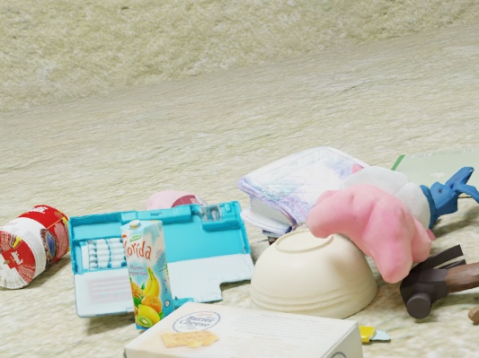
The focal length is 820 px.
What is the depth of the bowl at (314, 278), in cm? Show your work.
Edge pixels: (250, 283), (377, 283)
True size: about 14.6 cm
Apparent size = 377 - 250 = 127 px
Distance = focal length * true size / apparent size = 820 * 14.6 / 127 = 94.3 cm
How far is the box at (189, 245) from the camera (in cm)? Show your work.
Edge pixels: (71, 267), (250, 247)
True size: about 23.0 cm
Apparent size = sqrt((250 - 71)^2 + (267 - 247)^2) = 180 px
Distance = focal length * true size / apparent size = 820 * 23.0 / 180 = 104.8 cm
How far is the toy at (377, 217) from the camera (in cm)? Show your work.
Edge pixels: (323, 192), (425, 259)
True size: about 13.9 cm
Apparent size = sqrt((425 - 323)^2 + (259 - 192)^2) = 122 px
Distance = focal length * true size / apparent size = 820 * 13.9 / 122 = 93.4 cm
